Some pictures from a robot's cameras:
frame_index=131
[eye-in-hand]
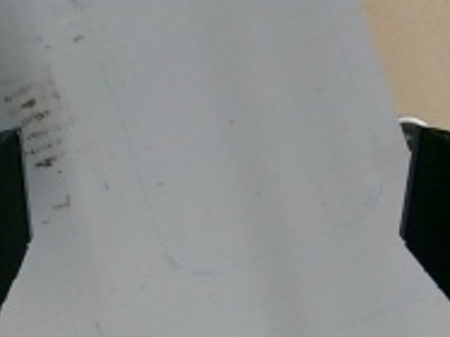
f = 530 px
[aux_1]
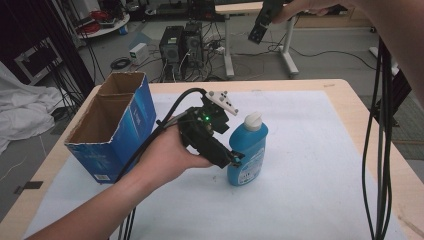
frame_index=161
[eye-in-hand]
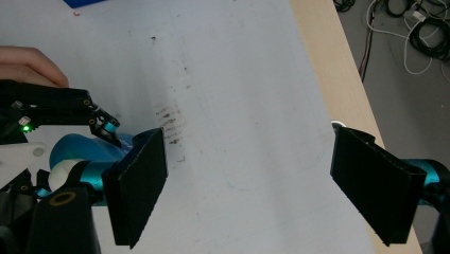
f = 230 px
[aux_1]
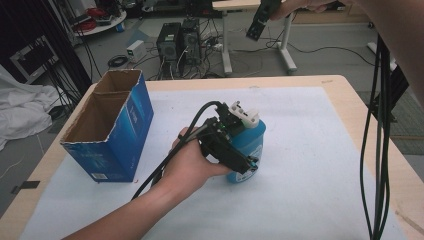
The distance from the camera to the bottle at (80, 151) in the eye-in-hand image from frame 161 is 22 centimeters.
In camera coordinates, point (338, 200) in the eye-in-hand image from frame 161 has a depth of 39 centimeters.
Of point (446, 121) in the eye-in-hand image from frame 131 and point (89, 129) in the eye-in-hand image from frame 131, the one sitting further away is point (446, 121) in the eye-in-hand image from frame 131.
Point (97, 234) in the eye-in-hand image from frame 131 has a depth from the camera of 39 centimeters.
